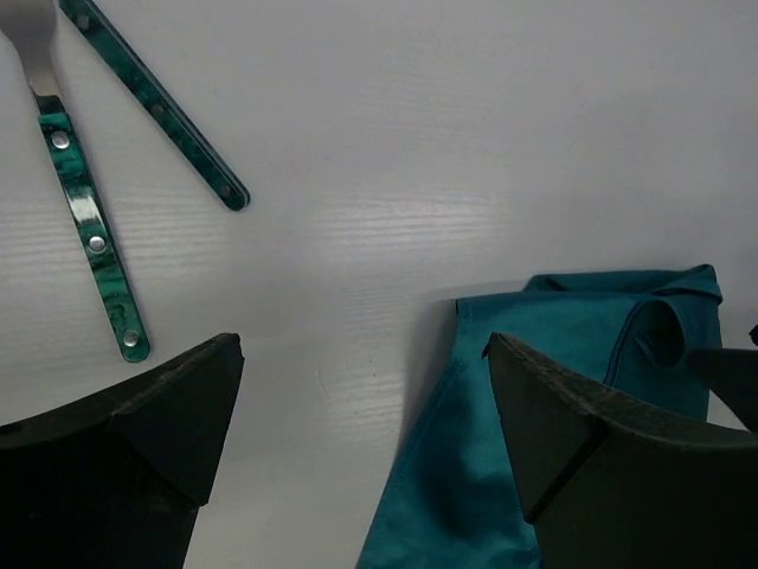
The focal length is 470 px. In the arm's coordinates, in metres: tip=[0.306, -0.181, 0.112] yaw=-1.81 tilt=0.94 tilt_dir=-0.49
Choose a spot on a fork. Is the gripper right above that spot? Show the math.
Fork: pixel (27, 20)
Spot straight below the gripper: (308, 323)
Offset right in the image ~ -0.122 m
Offset up in the image ~ 0.134 m
Image right, in the arm's axes = (cos(yaw), sin(yaw)) = (cos(-1.81), sin(-1.81)) = (-0.237, -0.972)
Image up, in the arm's axes = (-sin(yaw), cos(yaw)) = (0.972, -0.237)
Move = offset right * image right + offset up * image up = -0.122 * (-0.237, -0.972) + 0.134 * (0.972, -0.237) = (0.159, 0.087) m
New position = tip + move = (0.306, -0.181) + (0.159, 0.087) = (0.465, -0.094) m
Length of the move = sqrt(0.159**2 + 0.087**2) = 0.181 m
Lined up (within 0.02 m)? 0.181 >= 0.02, so no
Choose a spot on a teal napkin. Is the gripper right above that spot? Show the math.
Teal napkin: pixel (622, 328)
Spot straight below the gripper: (308, 323)
Offset right in the image ~ 0.201 m
Offset up in the image ~ -0.008 m
Image right, in the arm's axes = (cos(yaw), sin(yaw)) = (cos(-1.81), sin(-1.81)) = (-0.237, -0.972)
Image up, in the arm's axes = (-sin(yaw), cos(yaw)) = (0.972, -0.237)
Move = offset right * image right + offset up * image up = 0.201 * (-0.237, -0.972) + (-0.008) * (0.972, -0.237) = (-0.055, -0.193) m
New position = tip + move = (0.306, -0.181) + (-0.055, -0.193) = (0.251, -0.374) m
Length of the move = sqrt((-0.055)**2 + (-0.193)**2) = 0.201 m
Lined up (within 0.02 m)? 0.201 >= 0.02, so no
